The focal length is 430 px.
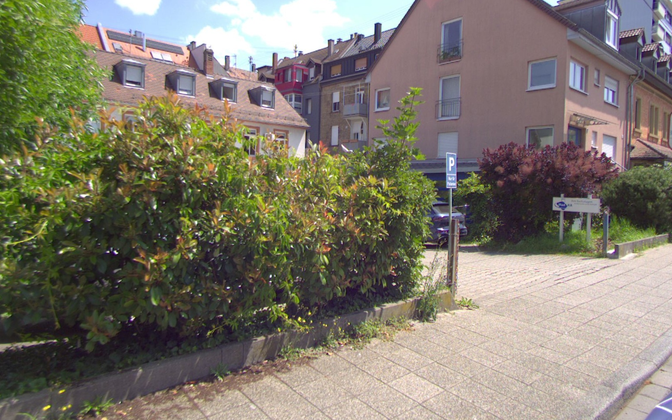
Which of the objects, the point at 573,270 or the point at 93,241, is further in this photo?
the point at 573,270

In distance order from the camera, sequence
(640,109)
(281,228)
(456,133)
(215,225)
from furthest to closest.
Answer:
(640,109) → (456,133) → (281,228) → (215,225)

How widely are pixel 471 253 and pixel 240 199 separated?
8935 millimetres

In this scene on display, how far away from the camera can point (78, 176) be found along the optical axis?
2640 millimetres

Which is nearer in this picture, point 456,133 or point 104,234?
point 104,234

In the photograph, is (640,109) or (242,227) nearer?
(242,227)

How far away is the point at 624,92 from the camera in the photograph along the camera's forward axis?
73.7 ft

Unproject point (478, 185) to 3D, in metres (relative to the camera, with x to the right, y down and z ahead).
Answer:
(4.83, -0.80, 14.84)

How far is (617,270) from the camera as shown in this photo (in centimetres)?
785

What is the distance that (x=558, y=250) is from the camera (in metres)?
10.3

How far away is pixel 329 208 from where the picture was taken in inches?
148

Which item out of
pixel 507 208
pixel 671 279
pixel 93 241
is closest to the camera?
pixel 93 241

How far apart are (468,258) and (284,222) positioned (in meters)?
7.61

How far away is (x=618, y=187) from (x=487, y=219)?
3.88 meters

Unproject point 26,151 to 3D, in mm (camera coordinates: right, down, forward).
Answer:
(-1954, -357, 2658)

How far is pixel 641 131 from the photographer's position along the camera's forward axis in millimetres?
24784

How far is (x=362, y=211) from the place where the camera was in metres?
3.70

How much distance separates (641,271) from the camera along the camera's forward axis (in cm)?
785

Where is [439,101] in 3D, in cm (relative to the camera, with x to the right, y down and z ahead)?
(532, -541, 2236)

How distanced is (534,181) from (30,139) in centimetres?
1109

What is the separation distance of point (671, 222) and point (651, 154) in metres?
13.1

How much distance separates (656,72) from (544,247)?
2063cm

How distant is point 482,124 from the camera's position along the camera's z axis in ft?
67.6
